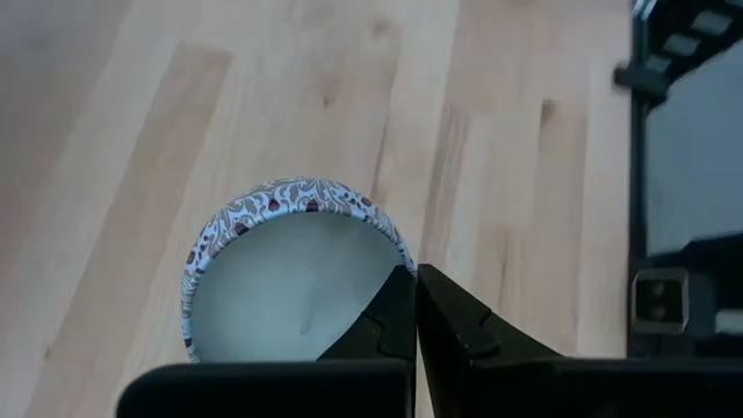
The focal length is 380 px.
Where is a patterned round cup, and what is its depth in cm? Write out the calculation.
Location: (308, 245)
Opposite edges: (188, 352), (367, 199)
Apparent size = sqrt((367 - 188)^2 + (352 - 199)^2) = 235 px
Physical size: about 6.0 cm
Depth = focal length * physical size / apparent size = 380 * 6.0 / 235 = 9.7 cm
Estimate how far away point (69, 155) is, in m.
0.283
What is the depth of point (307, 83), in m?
0.325
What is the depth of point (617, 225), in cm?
33.0
